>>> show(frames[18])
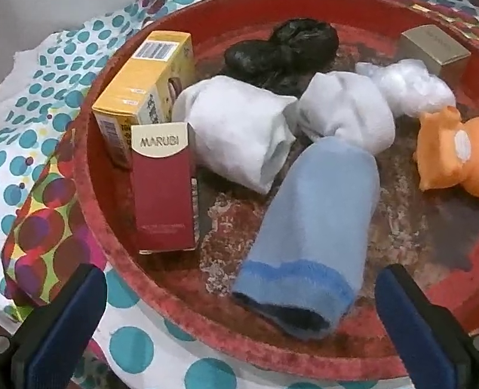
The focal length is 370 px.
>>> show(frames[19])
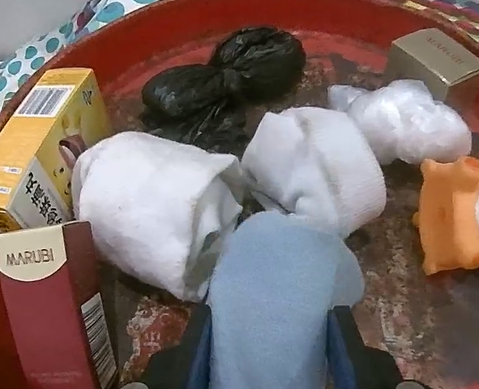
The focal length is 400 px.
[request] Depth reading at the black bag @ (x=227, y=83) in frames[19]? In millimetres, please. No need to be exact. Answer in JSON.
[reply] {"value_mm": 211}
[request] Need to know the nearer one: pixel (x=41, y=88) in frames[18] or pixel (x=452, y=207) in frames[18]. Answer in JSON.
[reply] {"value": "pixel (x=452, y=207) in frames[18]"}
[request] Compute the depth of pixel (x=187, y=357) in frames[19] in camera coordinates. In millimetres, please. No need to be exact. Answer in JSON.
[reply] {"value_mm": 91}
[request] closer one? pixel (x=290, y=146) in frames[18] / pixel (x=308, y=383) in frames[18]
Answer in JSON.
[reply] {"value": "pixel (x=308, y=383) in frames[18]"}
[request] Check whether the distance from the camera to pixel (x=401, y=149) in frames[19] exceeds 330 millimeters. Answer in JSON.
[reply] {"value": false}
